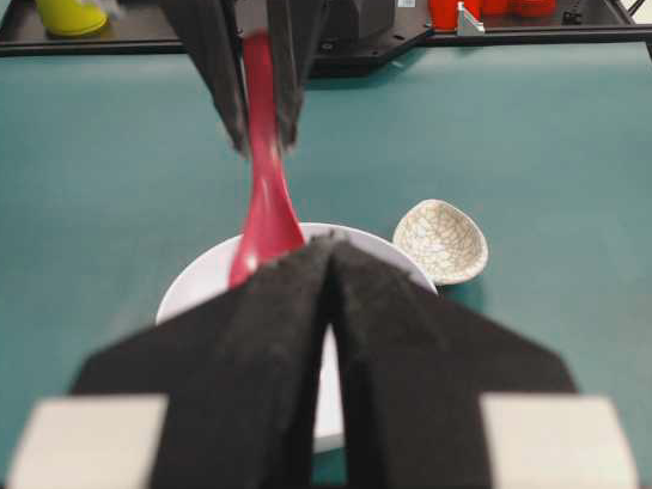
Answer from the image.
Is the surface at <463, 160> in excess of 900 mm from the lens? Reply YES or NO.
NO
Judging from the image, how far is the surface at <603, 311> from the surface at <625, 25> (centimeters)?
44.8
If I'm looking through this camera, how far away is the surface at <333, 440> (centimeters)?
41.8
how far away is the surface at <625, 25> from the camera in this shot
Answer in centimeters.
82.3
